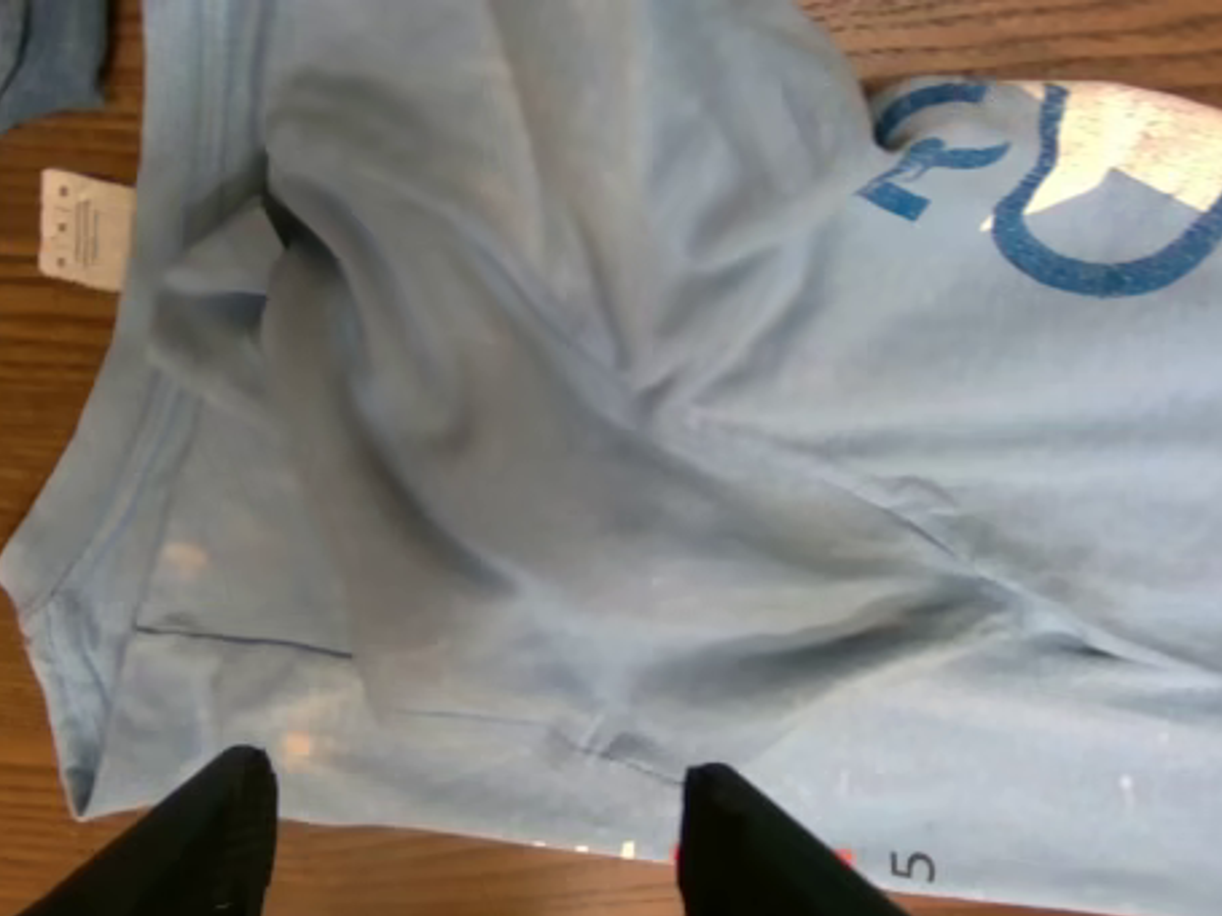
Q1. Mirror this picture across its horizontal midline: is the white tag at 84,221 now right or left of centre? Return JSON.
A1. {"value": "left"}

Q2. Would taping a card over the right half of the image leave the white tag at 84,221 mostly uncovered? Return JSON.
A2. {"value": "yes"}

